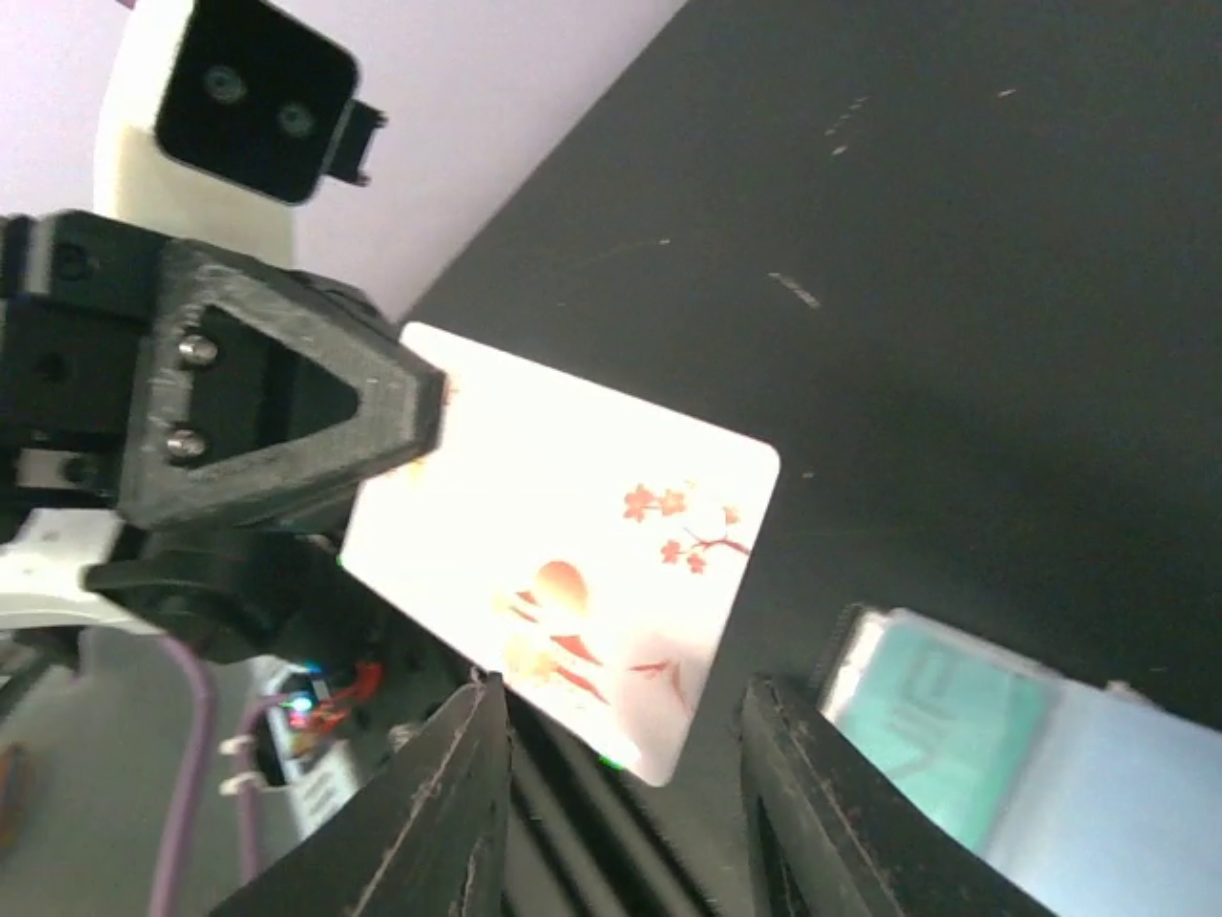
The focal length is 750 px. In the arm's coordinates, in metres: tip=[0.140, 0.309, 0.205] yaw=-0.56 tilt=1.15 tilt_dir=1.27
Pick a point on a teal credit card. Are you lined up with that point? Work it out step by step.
Teal credit card: pixel (944, 717)
Where the gripper would land, going straight down: (672, 746)
Offset right in the picture ≈ 0.015 m
Offset up in the picture ≈ 0.048 m
Picture right, in the arm's axes = (cos(yaw), sin(yaw)) = (cos(-0.56), sin(-0.56)) = (0.847, -0.531)
Picture up, in the arm's axes = (-sin(yaw), cos(yaw)) = (0.531, 0.847)
Move = offset right × picture right + offset up × picture up = 0.015 × (0.847, -0.531) + 0.048 × (0.531, 0.847) = (0.038, 0.033) m
Goal = tip + move = (0.140, 0.309) + (0.038, 0.033) = (0.178, 0.342) m
Length of the move = √(0.038² + 0.033²) = 0.050 m
Lined up (within 0.02 m)? 0.050 ≥ 0.02, so no
